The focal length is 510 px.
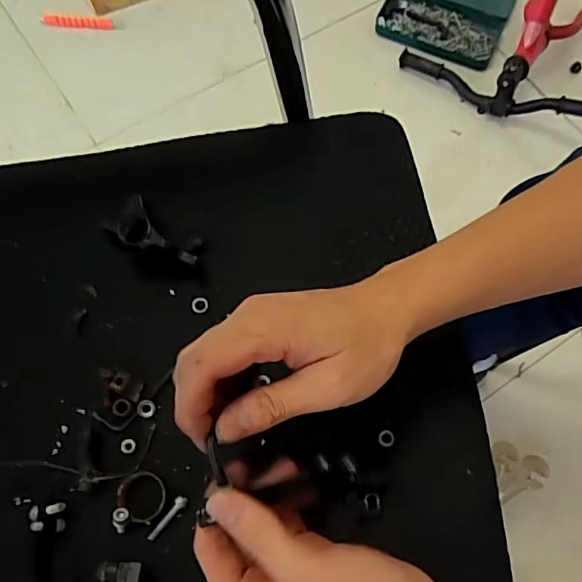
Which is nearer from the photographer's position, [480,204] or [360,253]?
[360,253]

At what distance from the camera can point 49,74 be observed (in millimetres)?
1082

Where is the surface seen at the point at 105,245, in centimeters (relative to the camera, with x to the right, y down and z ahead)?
(-14.1, -3.2, 40.7)

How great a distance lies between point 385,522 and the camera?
0.312 m

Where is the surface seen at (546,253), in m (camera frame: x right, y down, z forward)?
(0.143, -0.020, 0.281)

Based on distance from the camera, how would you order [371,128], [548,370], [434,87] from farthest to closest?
1. [434,87]
2. [548,370]
3. [371,128]

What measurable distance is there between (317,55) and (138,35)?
36.3 centimetres

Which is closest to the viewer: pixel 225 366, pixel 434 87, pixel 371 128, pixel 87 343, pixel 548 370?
pixel 225 366

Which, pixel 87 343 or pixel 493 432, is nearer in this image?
pixel 87 343

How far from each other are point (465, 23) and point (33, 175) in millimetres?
982

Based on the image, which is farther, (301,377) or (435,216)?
(435,216)

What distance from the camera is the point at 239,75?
1.052m

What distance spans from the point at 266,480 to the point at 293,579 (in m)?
0.058

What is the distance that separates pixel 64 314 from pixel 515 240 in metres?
0.317

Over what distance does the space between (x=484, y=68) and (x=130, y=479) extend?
104.5 centimetres

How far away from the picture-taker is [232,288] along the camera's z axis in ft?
1.292

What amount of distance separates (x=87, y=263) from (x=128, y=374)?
3.78 inches

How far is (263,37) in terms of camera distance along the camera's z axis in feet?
1.263

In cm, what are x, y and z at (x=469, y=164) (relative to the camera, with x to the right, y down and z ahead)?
(37.1, -25.4, 107.6)

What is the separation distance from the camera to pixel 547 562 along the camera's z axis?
68.4 cm

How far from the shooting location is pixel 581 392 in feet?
2.624

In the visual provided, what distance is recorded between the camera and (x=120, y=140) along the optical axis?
3.494 ft

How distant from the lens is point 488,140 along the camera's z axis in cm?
103.6
